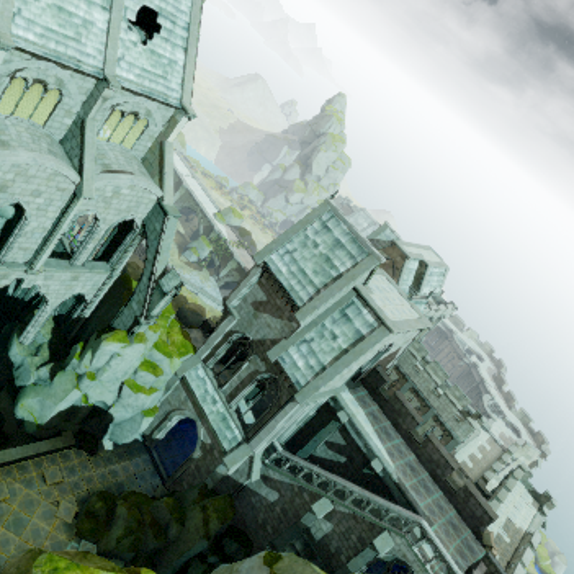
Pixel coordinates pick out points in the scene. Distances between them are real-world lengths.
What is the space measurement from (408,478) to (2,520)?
897 inches

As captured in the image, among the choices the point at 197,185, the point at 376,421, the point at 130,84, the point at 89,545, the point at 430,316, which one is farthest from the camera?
the point at 197,185

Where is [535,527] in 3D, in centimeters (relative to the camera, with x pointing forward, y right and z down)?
(4918, 2099, 1977)

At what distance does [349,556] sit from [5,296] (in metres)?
31.5

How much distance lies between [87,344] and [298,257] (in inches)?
577

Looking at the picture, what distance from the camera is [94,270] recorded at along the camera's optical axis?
3355 cm

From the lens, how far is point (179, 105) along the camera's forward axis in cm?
3104

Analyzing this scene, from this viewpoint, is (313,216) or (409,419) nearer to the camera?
(313,216)

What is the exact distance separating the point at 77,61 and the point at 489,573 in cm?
3402

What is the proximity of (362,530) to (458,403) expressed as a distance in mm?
27771

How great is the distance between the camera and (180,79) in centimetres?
3109

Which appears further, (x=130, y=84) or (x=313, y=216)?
(x=313, y=216)

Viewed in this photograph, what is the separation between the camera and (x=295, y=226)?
1331 inches

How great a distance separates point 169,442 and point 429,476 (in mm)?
18391

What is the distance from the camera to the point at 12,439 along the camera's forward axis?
38.2 m

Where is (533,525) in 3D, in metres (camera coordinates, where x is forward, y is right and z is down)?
(49.19, 20.87, 19.65)

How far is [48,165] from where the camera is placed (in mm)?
25255

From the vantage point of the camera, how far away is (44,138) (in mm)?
26694

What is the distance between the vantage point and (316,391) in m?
32.1

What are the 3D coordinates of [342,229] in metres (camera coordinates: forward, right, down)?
(33.01, 3.49, -3.80)

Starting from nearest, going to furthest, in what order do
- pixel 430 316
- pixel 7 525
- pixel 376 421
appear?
1. pixel 7 525
2. pixel 376 421
3. pixel 430 316

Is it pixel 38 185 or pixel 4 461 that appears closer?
pixel 38 185

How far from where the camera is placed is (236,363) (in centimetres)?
4124
